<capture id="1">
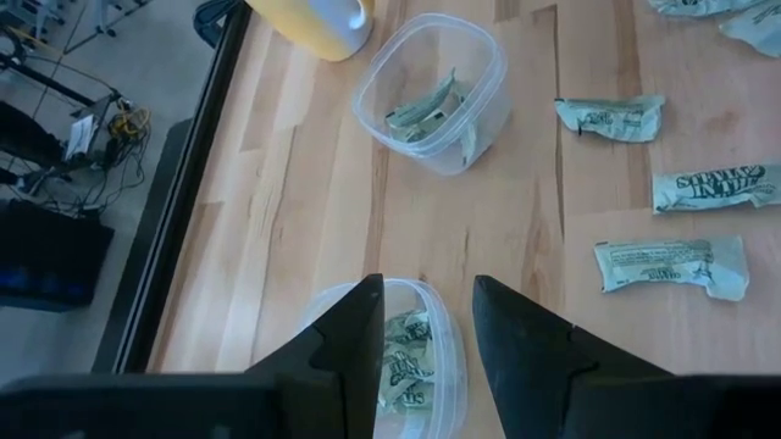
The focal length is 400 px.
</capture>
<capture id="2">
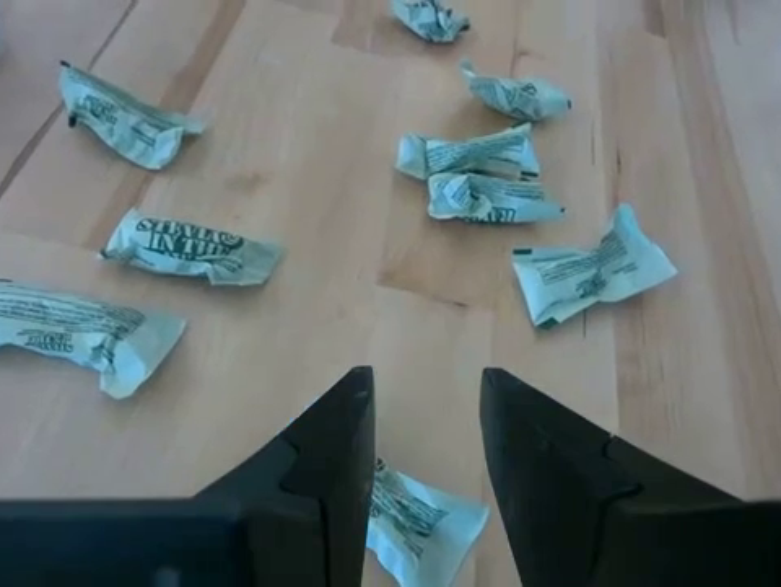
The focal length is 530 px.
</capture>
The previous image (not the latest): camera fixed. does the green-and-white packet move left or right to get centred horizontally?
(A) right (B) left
B
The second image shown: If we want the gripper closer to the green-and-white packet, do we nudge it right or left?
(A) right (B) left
B
